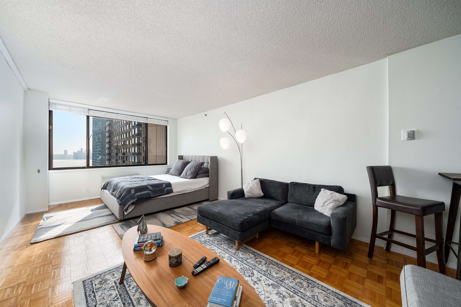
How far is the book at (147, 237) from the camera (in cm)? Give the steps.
Endpoints: (138, 239), (160, 236)
Physical span ≈ 22.6 cm
Apparent span = √((160 - 138)² + (239 - 236)²) = 22 px
Focal length ≈ 170 px
Distance from the camera = focal length × physical span / apparent span = 170 × 22.6 / 22 = 174.6 cm
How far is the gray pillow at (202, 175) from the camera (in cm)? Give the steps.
Endpoints: (195, 176), (209, 175)
Physical span ≈ 35.9 cm
Apparent span = √((209 - 195)² + (176 - 175)²) = 14 px
Distance from the camera = focal length × physical span / apparent span = 170 × 35.9 / 14 = 435.9 cm
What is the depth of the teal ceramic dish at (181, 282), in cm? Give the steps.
Endpoints: (185, 276), (177, 287)
Physical span ≈ 8.5 cm
Apparent span = √((185 - 177)² + (287 - 276)²) = 14 px
Distance from the camera = focal length × physical span / apparent span = 170 × 8.5 / 14 = 103.2 cm
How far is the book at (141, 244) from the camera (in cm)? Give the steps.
Endpoints: (134, 242), (163, 241)
Physical span ≈ 26.9 cm
Apparent span = √((163 - 134)² + (242 - 241)²) = 29 px
Distance from the camera = focal length × physical span / apparent span = 170 × 26.9 / 29 = 157.7 cm
